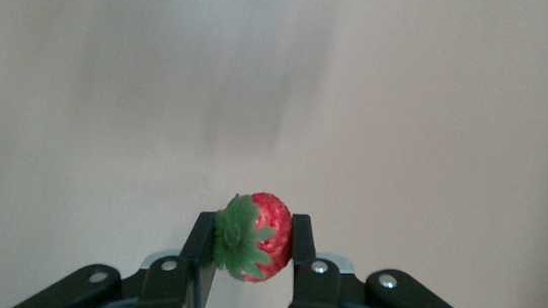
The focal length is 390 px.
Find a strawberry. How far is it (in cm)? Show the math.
Pixel: (253, 225)
Edges: (252, 195), (252, 281)
Apparent size = 281 - 195 = 86 px
Physical size ≈ 2.9 cm
Distance = focal length · physical size / apparent size = 390 · 2.9 / 86 = 13.2 cm
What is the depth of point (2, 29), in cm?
19.2
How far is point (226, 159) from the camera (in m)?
0.222
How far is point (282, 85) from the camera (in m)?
0.231
